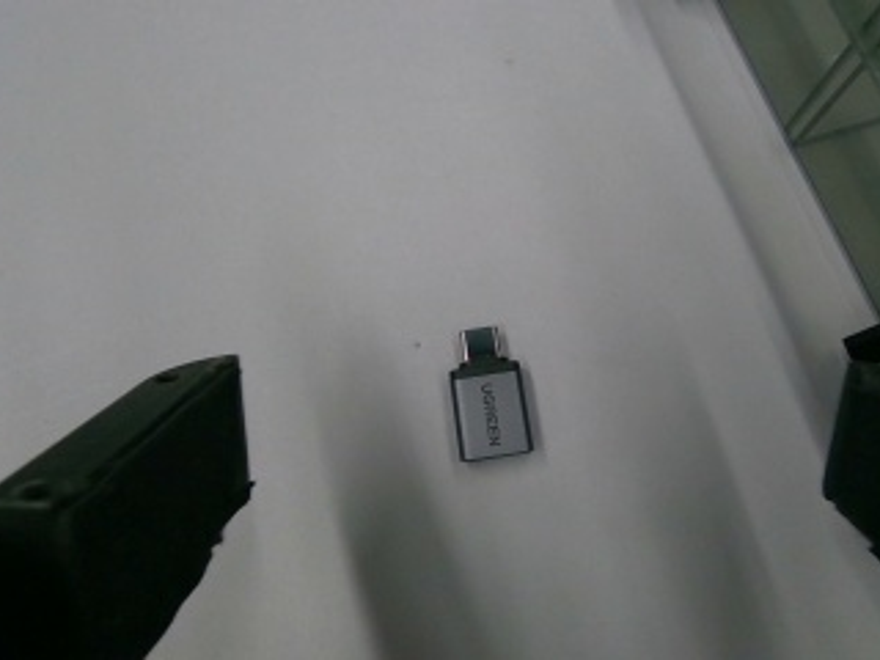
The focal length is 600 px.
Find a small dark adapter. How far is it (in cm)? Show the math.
Location: (493, 433)
Edges: (477, 328), (497, 456)
Span in pixels = sqrt((497 - 477)^2 + (456 - 328)^2) = 130 px
Actual span: about 2.6 cm
Depth = focal length * actual span / span in pixels = 600 * 2.6 / 130 = 12.0 cm
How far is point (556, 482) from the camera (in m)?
0.120
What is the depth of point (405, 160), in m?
0.140
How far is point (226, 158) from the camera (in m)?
0.142
